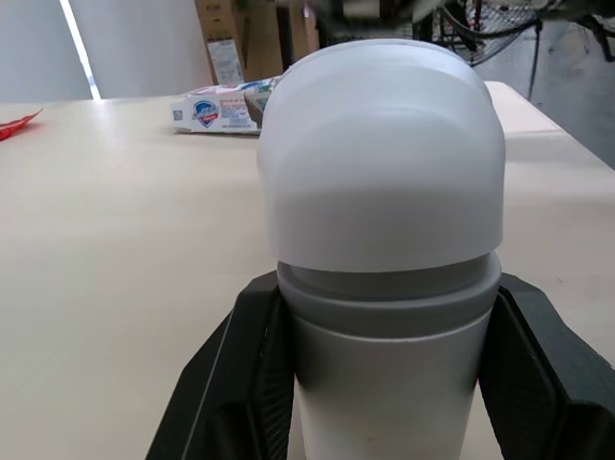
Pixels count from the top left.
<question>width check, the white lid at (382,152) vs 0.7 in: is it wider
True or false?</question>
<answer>true</answer>
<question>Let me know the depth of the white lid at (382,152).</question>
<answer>roughly 6.2 cm</answer>
